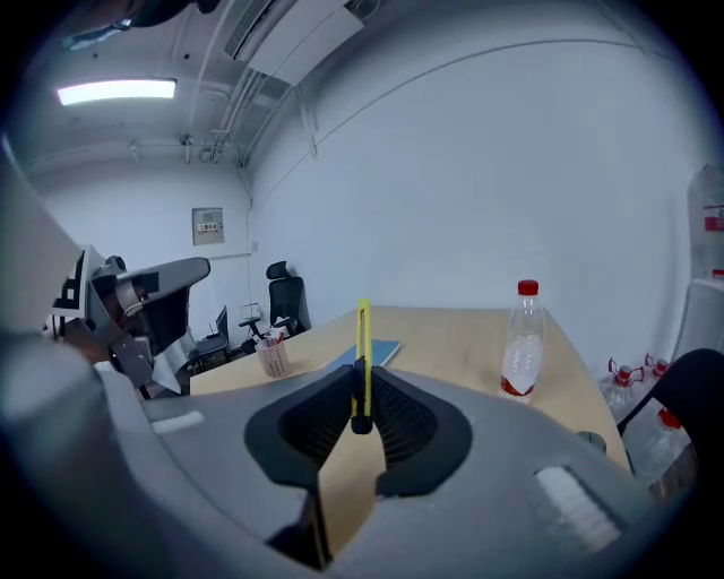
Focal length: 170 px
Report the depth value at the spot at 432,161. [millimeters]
I'd say 703 mm.
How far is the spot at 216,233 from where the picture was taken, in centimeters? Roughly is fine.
I'd estimate 193 cm.
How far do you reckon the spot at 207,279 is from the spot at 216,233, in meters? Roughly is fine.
Straight line: 0.66 m.
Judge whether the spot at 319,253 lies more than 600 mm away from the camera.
Yep
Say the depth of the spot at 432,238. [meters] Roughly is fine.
I'd estimate 0.80 m.
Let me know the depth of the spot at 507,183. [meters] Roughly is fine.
0.53 m, roughly.
